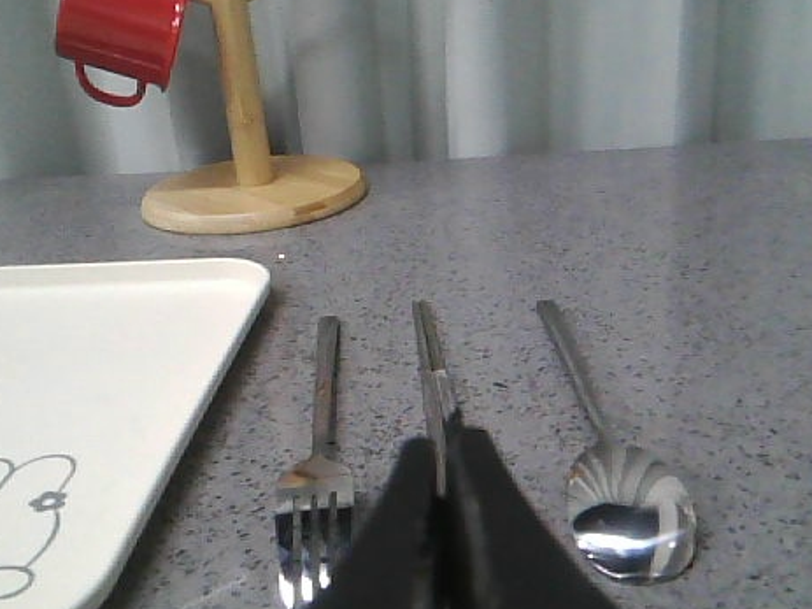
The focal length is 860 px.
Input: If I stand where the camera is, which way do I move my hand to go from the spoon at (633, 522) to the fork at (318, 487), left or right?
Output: Left.
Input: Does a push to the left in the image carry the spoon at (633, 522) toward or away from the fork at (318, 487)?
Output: Toward.
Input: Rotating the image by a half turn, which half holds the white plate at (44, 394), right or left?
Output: Right.
